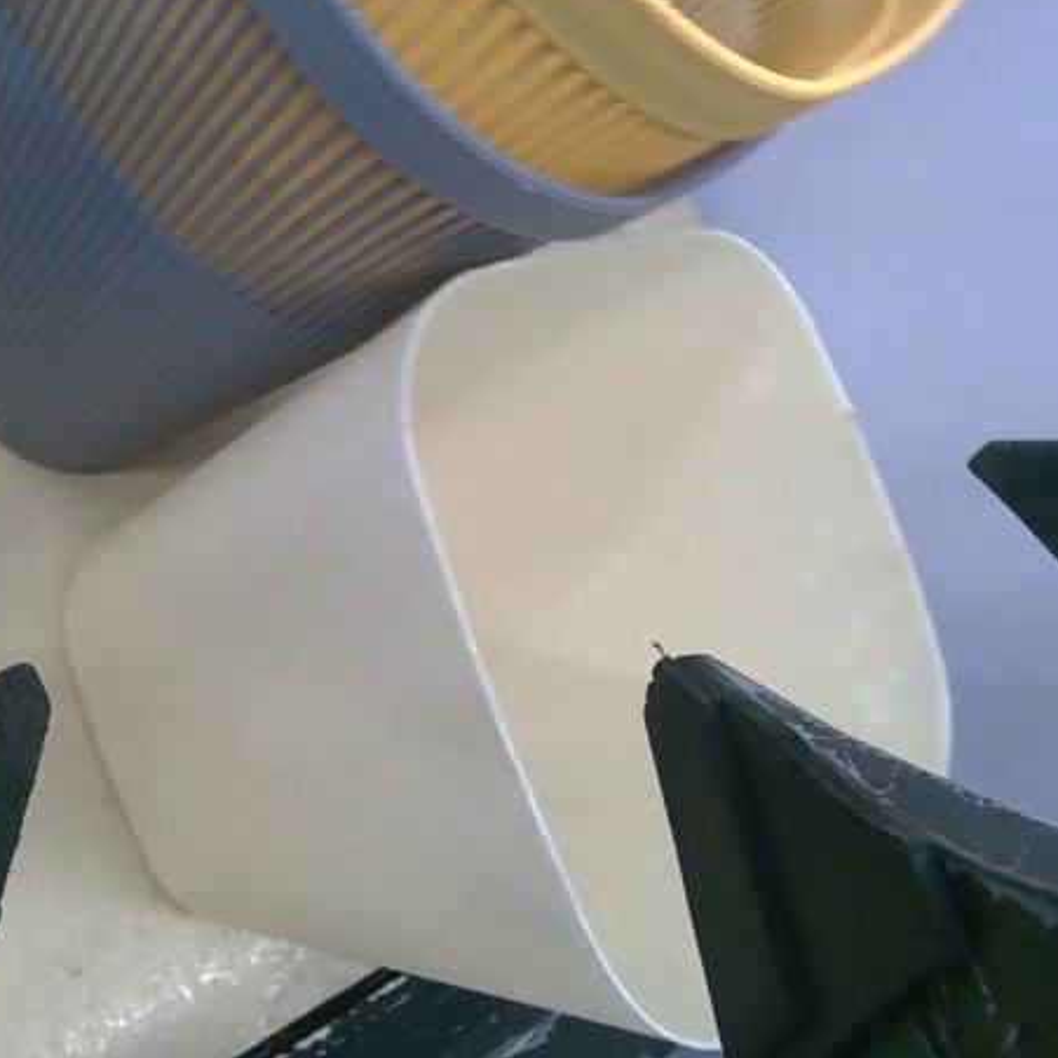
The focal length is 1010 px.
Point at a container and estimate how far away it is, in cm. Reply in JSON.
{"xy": [346, 639], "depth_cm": 24.9}
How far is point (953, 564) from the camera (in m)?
0.777
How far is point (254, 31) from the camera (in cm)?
20.8
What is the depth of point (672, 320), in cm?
35.5
